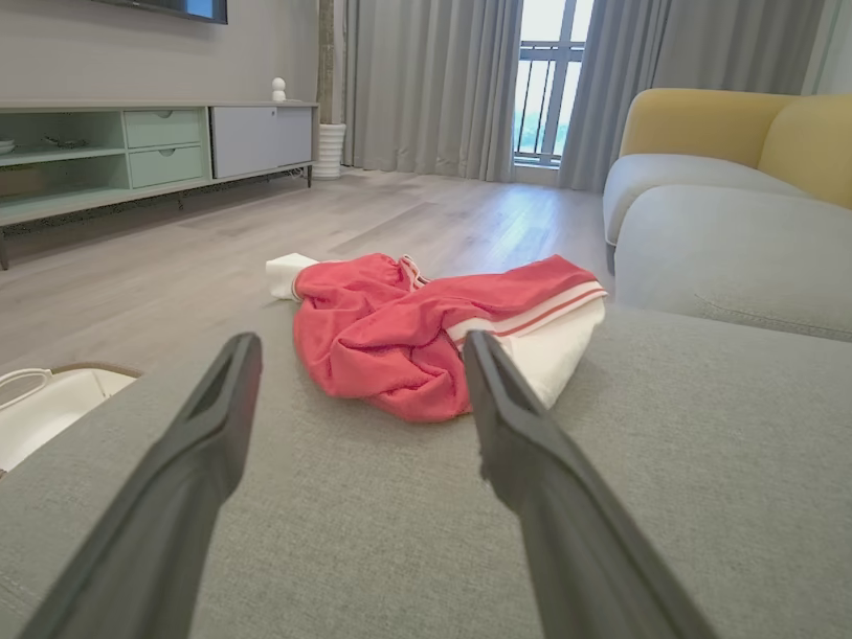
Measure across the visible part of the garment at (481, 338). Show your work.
Physical size ≈ 19.7 cm
Endpoints: (296, 337), (587, 340)
Size in pixels = sqrt((587 - 296)^2 + (340 - 337)^2) = 291 px
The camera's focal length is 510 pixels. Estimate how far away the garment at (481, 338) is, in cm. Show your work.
Depth = focal length * physical size / size in pixels = 510 * 19.7 / 291 = 34.5 cm
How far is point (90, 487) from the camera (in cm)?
27.8
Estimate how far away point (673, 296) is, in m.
0.733
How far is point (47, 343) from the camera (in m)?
1.186
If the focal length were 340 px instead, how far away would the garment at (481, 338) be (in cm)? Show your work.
Depth = focal length * physical size / size in pixels = 340 * 19.7 / 291 = 23.0 cm
